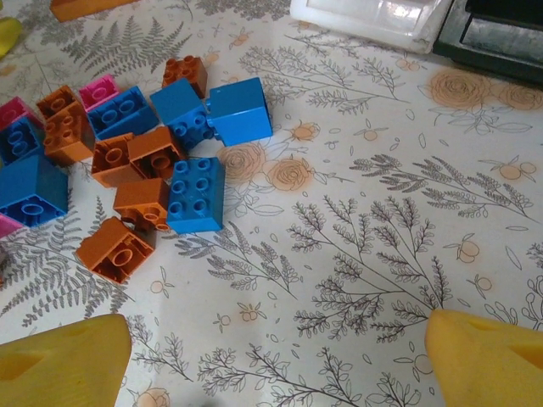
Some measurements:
Pick the nearer of the blue brick located at (197, 192) and the pink brick located at (103, 89).

the blue brick

For my lab report, what is the width of the blue brick located at (197, 192) (centimetres)?

approx. 3.5 centimeters

